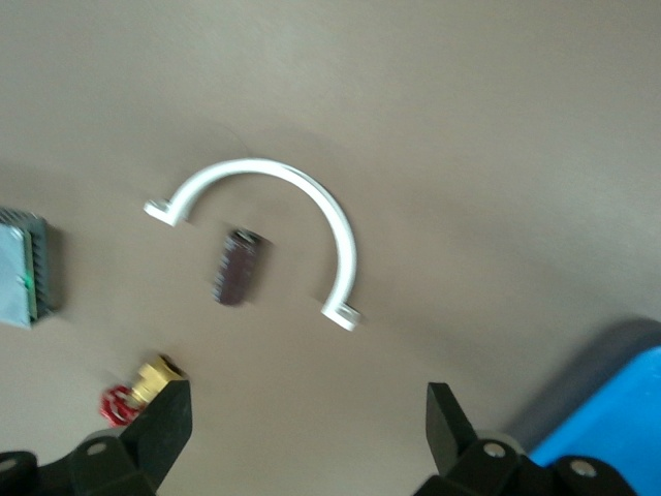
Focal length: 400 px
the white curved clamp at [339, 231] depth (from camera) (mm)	312
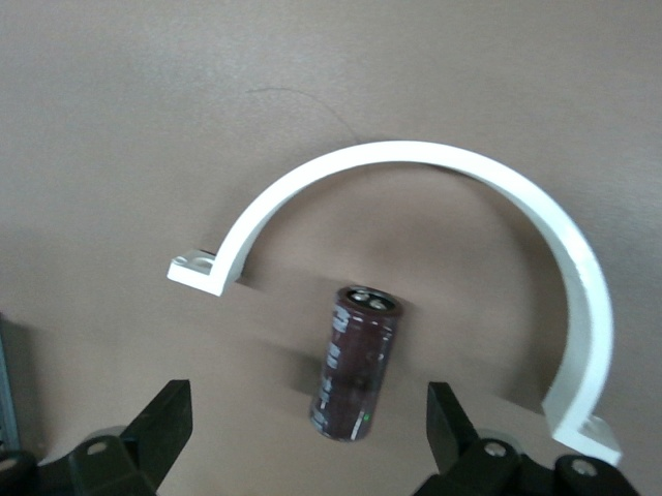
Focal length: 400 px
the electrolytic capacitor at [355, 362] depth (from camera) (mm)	166
